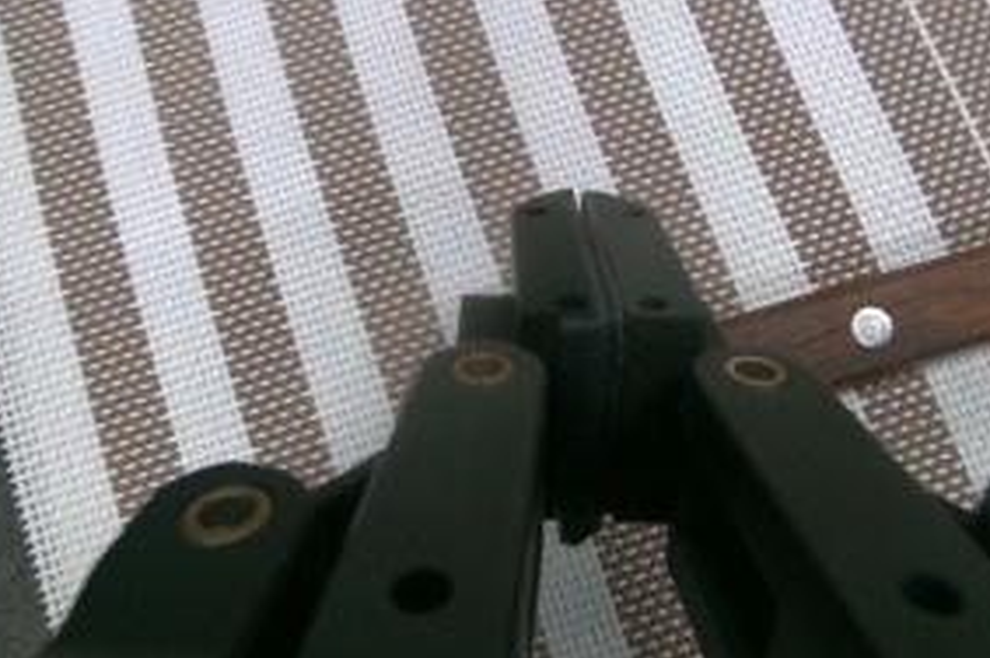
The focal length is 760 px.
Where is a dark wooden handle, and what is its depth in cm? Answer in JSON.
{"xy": [960, 302], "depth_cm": 10.3}
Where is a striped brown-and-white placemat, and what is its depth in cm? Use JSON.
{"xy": [264, 96], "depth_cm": 12.2}
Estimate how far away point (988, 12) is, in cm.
12.3
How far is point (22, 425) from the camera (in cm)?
11.3
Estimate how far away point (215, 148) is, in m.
0.120
